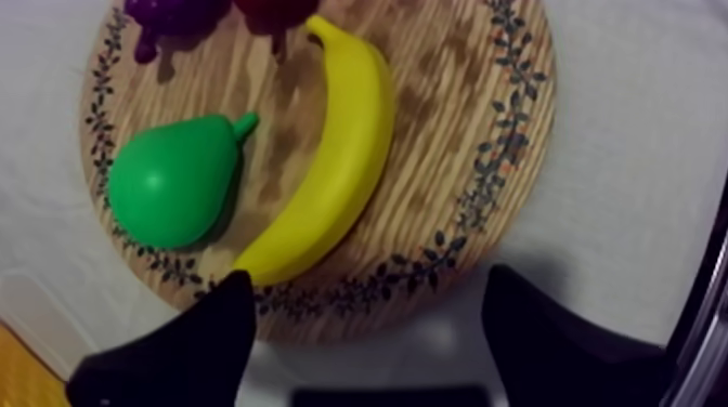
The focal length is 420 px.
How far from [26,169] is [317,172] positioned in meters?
0.308

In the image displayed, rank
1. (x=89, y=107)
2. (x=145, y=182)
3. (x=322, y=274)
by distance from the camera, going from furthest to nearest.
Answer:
(x=89, y=107), (x=322, y=274), (x=145, y=182)

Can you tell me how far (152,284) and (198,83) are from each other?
0.142m

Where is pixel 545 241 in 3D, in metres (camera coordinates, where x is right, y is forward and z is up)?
(0.104, 0.224, -0.020)

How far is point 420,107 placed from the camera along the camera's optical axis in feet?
0.790

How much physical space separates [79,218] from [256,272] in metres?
0.185

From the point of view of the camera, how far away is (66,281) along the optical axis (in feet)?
0.933

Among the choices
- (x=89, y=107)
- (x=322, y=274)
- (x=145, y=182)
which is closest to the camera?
(x=145, y=182)

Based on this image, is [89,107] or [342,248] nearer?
[342,248]

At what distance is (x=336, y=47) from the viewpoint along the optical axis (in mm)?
231

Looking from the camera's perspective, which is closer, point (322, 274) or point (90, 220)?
point (322, 274)

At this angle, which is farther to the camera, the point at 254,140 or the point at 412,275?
the point at 254,140

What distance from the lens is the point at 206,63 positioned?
269 mm

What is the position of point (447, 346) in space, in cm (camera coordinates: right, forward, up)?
(4.9, 23.2, -8.2)

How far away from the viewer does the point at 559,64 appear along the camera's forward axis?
22.6 centimetres

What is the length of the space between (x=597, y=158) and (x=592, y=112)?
29mm

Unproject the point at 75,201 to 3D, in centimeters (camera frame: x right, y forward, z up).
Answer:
(-23.7, 28.5, 0.4)

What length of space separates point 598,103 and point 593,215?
69mm

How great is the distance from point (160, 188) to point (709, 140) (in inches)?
13.32

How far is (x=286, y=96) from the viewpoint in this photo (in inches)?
10.28

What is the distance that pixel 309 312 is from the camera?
0.782 feet

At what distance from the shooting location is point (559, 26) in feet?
0.743

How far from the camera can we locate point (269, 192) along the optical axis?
25.7cm
